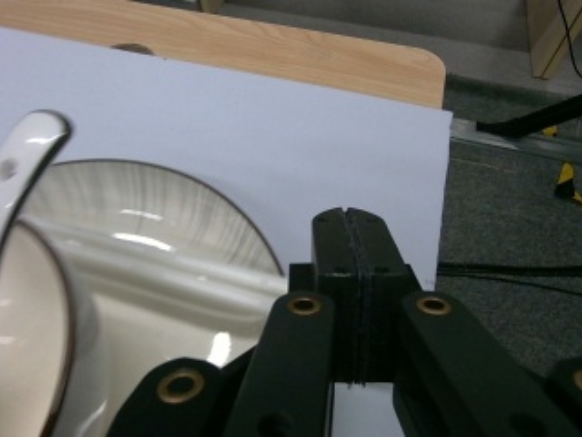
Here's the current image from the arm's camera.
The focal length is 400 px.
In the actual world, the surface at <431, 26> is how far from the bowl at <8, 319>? 1503 millimetres
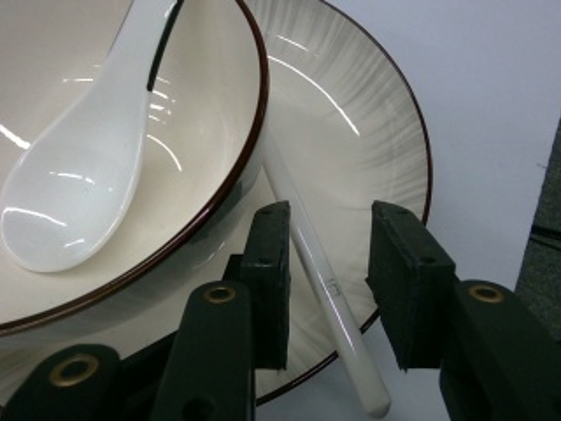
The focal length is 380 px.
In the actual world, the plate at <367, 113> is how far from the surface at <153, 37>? 86 millimetres
